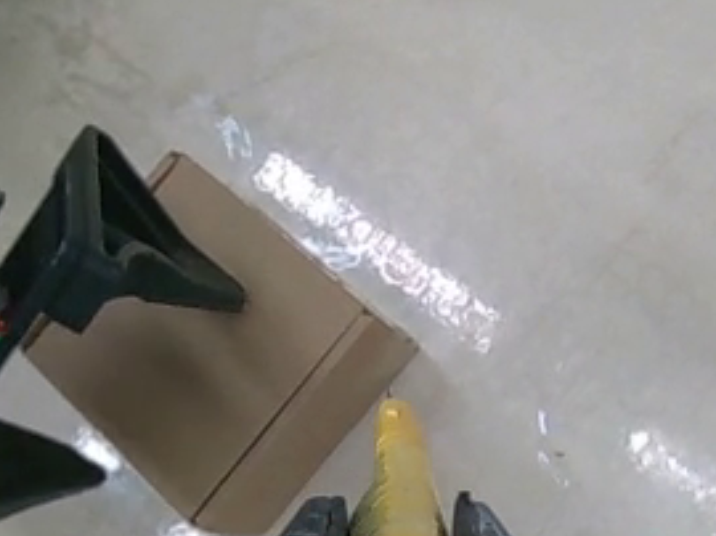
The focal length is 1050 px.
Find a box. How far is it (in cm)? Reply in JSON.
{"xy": [226, 407], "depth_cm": 38.4}
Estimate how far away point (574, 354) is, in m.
0.416
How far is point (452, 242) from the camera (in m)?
0.437
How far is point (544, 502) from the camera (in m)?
0.409
